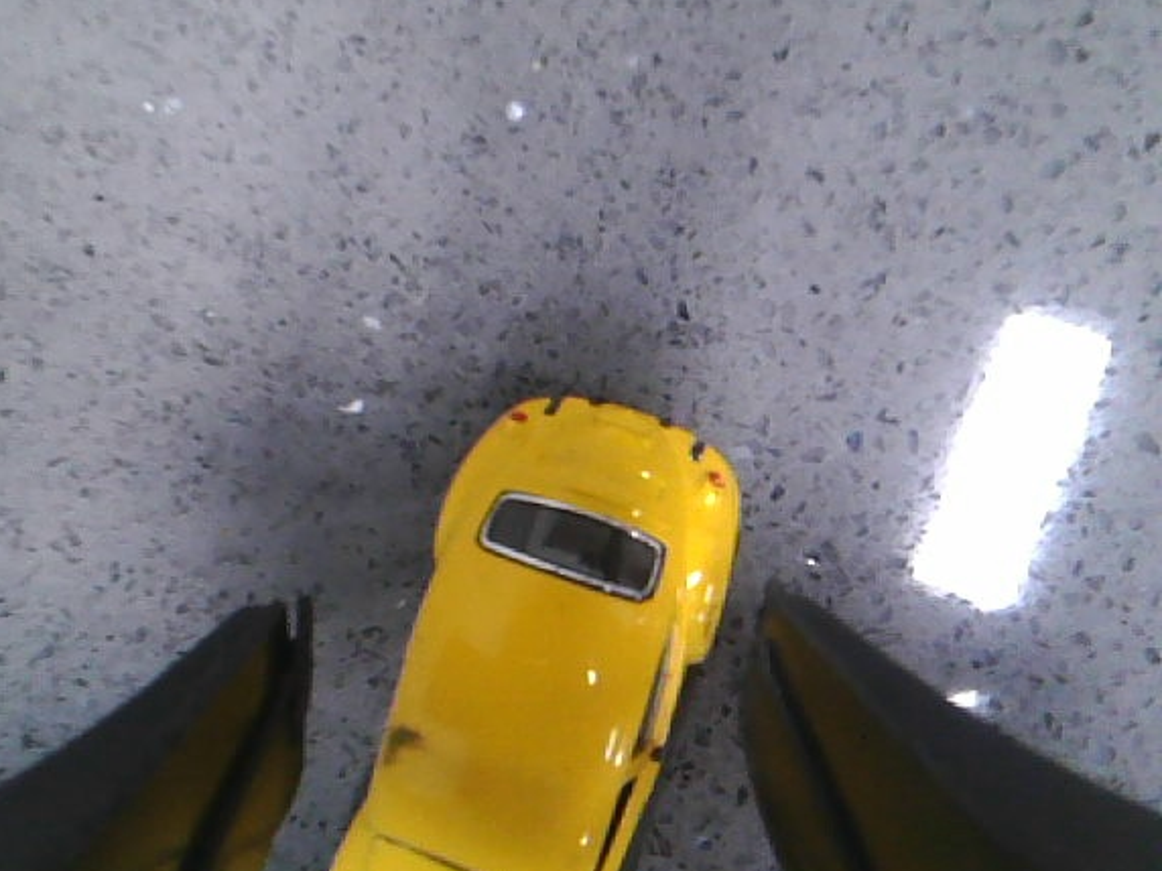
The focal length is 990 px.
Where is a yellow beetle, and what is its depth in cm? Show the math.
Position in the image: (586, 534)
Opposite edges: (405, 664), (663, 744)
Apparent size = sqrt((663 - 405)^2 + (744 - 664)^2) = 270 px
Real size ≈ 3.8 cm
Depth = focal length * real size / apparent size = 990 * 3.8 / 270 = 13.9 cm
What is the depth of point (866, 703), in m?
0.09
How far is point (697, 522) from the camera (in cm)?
14.8
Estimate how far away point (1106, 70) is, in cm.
15.7
